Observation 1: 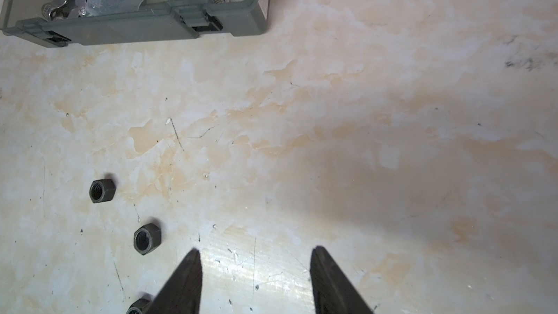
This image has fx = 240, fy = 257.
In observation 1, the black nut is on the left.
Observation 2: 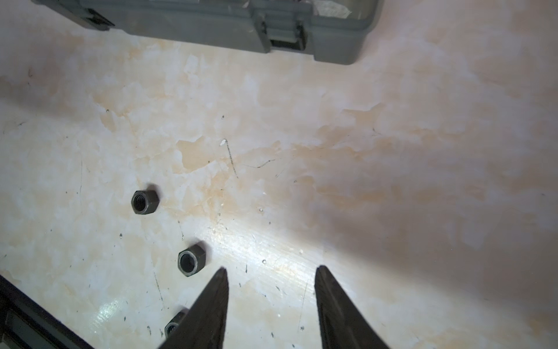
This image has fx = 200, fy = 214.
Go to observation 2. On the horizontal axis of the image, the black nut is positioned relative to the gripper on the left.
